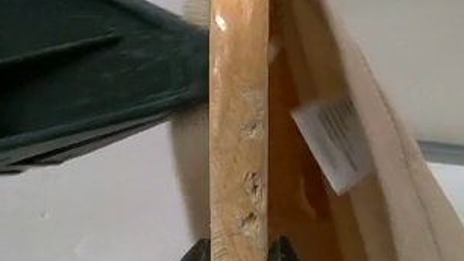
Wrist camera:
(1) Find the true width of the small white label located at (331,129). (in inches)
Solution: Just about 0.6 in.
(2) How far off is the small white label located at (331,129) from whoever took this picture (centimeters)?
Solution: Close to 16.5 cm.
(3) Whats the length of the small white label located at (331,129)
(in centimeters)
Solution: Roughly 2.5 cm.
